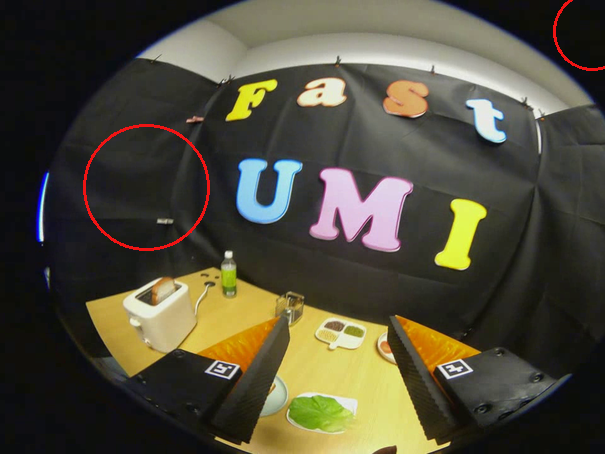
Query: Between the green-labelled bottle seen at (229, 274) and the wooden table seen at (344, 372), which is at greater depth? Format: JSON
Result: {"result": "green-labelled bottle"}
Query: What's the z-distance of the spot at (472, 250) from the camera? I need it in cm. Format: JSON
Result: {"result_cm": 55.8}
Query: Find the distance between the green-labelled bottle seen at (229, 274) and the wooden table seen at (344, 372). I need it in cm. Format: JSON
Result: {"result_cm": 56.6}
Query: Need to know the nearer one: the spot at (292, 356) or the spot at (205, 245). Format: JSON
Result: {"result": "spot at (292, 356)"}
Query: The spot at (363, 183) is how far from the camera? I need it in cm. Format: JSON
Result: {"result_cm": 71.4}
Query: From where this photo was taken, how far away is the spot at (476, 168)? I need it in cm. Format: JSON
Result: {"result_cm": 53.2}
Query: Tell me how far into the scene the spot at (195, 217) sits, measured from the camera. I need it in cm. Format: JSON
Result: {"result_cm": 110.2}
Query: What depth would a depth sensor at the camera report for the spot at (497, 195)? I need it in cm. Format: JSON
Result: {"result_cm": 50.1}
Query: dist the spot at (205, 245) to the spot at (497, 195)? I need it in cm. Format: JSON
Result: {"result_cm": 141.0}
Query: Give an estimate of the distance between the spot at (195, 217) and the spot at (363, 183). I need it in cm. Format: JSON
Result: {"result_cm": 94.8}
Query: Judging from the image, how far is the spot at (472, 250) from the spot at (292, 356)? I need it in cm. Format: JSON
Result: {"result_cm": 73.4}
